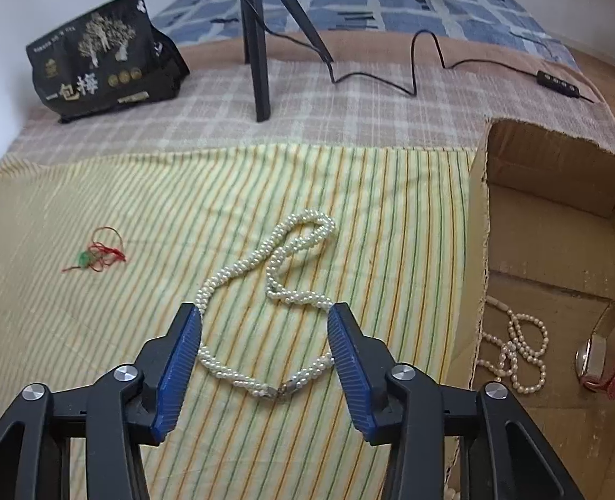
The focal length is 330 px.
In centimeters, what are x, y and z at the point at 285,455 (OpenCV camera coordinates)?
(-0.9, 11.8, 16.0)

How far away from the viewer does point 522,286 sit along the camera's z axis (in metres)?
0.186

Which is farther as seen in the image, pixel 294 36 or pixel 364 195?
pixel 294 36

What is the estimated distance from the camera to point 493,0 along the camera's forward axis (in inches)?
20.89

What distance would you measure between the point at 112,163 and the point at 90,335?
0.192 m

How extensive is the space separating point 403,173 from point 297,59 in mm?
227

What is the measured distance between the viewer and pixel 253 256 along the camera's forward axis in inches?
8.75

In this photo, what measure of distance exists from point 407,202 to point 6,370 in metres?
0.384

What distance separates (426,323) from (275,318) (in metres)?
0.096

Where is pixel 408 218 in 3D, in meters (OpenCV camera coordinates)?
(0.073, -0.022, 0.228)

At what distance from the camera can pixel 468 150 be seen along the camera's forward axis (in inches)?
9.90

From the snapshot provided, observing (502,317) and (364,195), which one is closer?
(502,317)

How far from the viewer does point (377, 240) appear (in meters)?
0.222

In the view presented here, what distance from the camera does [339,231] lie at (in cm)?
22.9

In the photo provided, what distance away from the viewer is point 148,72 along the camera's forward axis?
1.051 ft

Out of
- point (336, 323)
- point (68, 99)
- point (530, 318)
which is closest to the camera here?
point (336, 323)

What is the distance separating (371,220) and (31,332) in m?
0.306

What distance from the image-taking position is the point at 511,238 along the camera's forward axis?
20.4 centimetres

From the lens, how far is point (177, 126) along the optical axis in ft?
1.040

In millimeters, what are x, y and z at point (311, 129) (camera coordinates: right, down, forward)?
(6, -110, 287)

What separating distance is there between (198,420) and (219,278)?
3.83 inches

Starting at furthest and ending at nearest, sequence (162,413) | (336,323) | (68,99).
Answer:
(68,99)
(336,323)
(162,413)

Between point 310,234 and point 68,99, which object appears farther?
point 68,99
